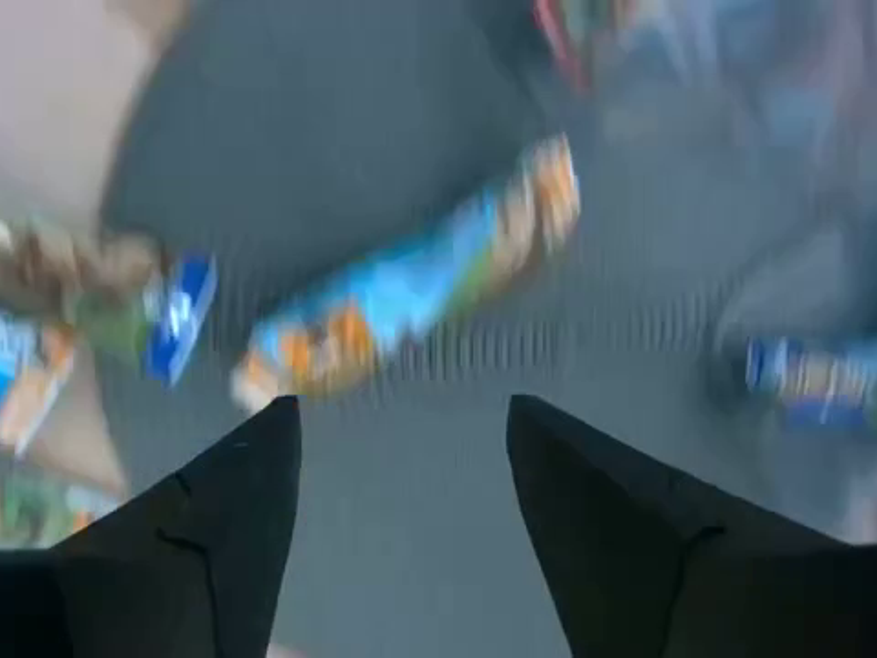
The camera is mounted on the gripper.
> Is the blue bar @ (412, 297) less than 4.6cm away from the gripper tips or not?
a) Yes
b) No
b
